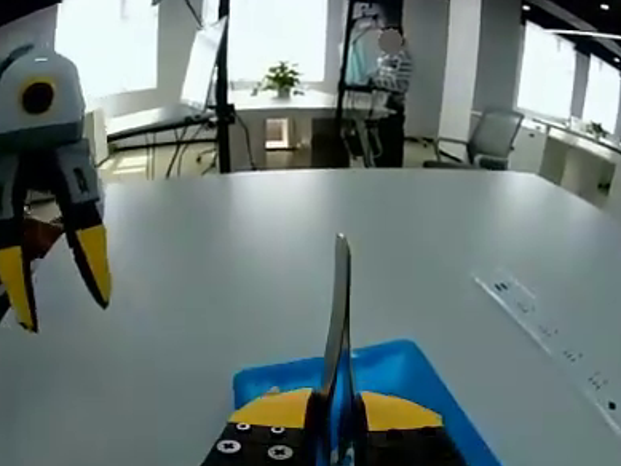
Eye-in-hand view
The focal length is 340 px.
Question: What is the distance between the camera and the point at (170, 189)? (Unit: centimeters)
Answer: Its depth is about 62.4 cm.

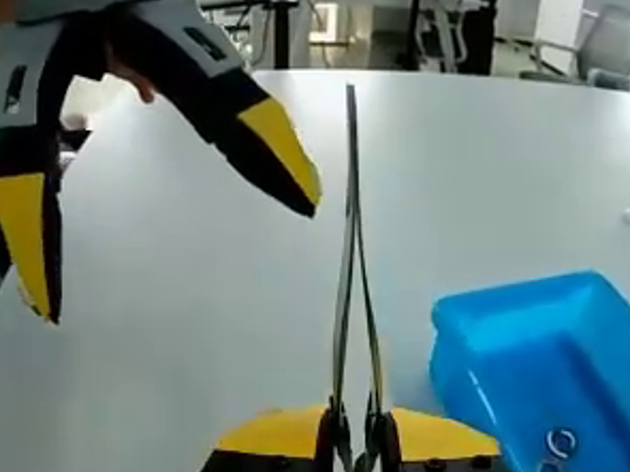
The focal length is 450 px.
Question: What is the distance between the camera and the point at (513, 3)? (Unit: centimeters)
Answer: Its depth is about 371.8 cm.

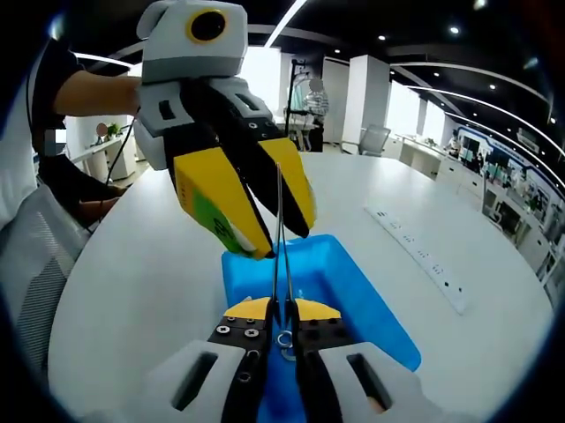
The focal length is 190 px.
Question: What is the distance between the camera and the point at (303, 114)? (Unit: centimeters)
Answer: Its depth is about 166.3 cm.

